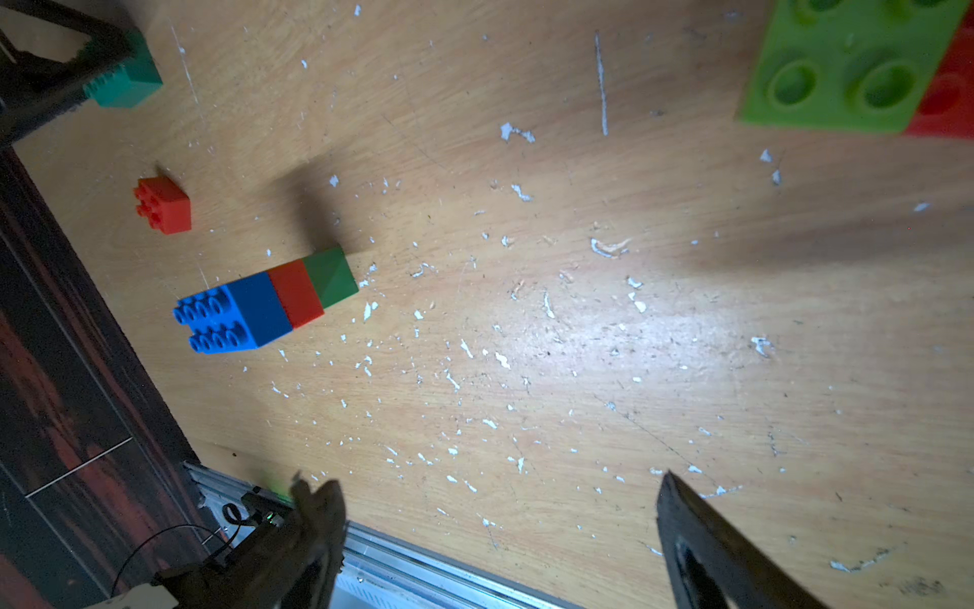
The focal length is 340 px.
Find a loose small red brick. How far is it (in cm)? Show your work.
Location: (162, 202)
Endpoints: (136, 209), (190, 202)
Size in the image = √((190 - 136)² + (209 - 202)²) = 54 px
True size ≈ 4.5 cm
Distance from the camera = focal length × true size / size in the image = 340 × 4.5 / 54 = 28.3 cm
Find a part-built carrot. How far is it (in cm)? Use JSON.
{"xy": [853, 71], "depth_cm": 7.3}
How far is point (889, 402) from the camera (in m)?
0.123
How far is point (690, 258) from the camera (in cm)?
13.5
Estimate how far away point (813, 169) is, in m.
0.110
